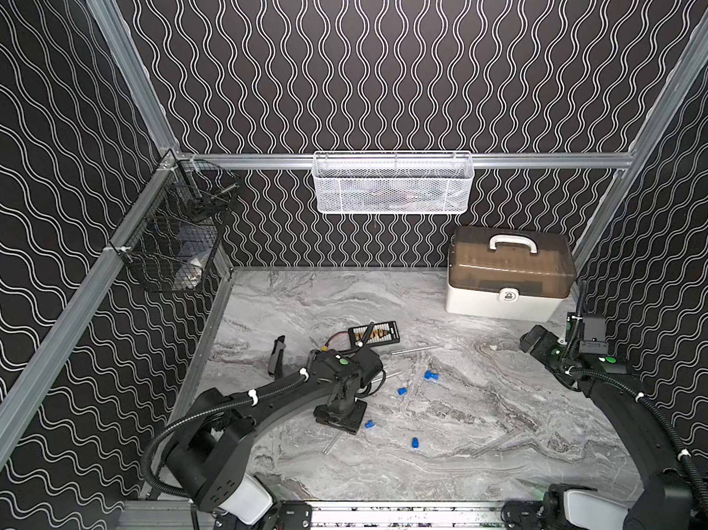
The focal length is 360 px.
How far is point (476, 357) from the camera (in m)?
1.024
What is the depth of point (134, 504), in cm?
79.1
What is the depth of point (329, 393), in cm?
58.9
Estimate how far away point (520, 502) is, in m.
0.789
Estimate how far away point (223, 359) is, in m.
1.013
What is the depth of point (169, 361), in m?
0.945
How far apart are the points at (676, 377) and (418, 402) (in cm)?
58.6
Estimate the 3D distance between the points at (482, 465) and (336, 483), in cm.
33.6
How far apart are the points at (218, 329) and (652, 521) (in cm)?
105.1
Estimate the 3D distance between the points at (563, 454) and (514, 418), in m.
0.130
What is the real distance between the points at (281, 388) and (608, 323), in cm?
99.2
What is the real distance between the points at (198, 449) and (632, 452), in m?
0.578
